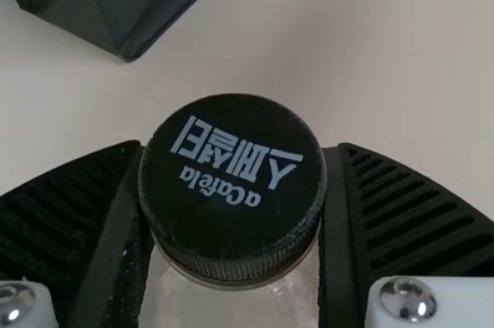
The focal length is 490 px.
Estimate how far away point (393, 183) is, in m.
0.106
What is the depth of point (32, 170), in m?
0.348
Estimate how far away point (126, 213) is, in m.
0.097
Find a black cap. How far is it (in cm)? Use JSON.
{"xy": [232, 168], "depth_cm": 10.3}
